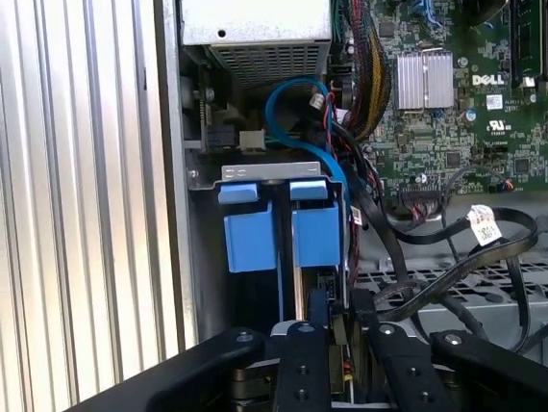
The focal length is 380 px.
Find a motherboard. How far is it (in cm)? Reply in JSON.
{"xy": [522, 117], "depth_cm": 30.8}
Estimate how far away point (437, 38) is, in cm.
30.0
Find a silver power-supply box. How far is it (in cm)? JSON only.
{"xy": [257, 7], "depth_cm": 15.6}
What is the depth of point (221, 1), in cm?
15.6
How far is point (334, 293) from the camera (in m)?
0.180
